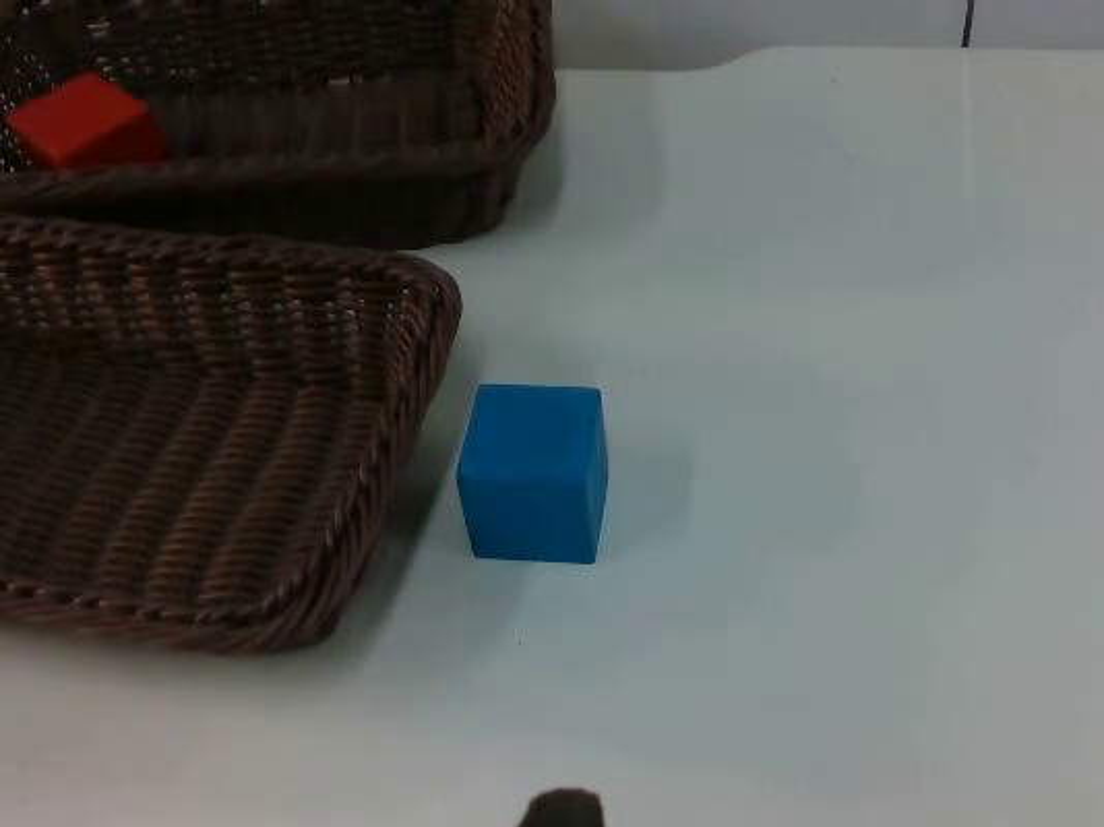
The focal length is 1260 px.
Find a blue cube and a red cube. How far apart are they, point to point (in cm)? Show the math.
Blue cube: pixel (534, 443), depth ≈ 47.1 cm
Red cube: pixel (85, 125), depth ≈ 58.6 cm
Gap in the image plane ≈ 26.7 cm
Depth gap = 58.6 - 47.1 = 11.5 cm
Total distance = sqrt(gap in the image plane^2 + depth gap^2) = sqrt(26.7^2 + 11.5^2) = 29.1 cm
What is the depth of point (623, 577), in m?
0.49
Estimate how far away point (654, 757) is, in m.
0.44
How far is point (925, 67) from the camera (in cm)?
70.9
